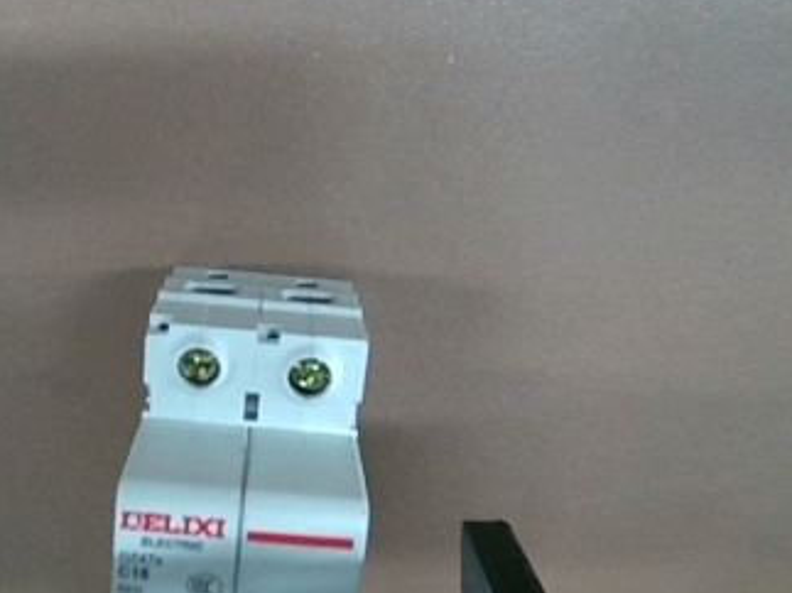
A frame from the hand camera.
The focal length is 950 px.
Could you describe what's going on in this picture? A pale two-pole circuit breaker sits on a plain brownish surface, cut off by the bottom of the frame. Next to it, a dark object pokes in from the bottom edge, probably part of the gripper. The rest of the surface looks mostly bare.
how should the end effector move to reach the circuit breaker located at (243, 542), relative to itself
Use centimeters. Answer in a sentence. I'd say 0.6 centimeters to the right, 1.4 centimeters up and 2.5 centimeters back.
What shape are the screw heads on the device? The screw heads are round.
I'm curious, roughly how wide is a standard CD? A standard CD is about 12 centimetres across.
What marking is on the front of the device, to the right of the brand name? A red horizontal stripe
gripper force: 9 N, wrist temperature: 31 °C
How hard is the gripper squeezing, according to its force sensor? The gripper force reads 9 N.
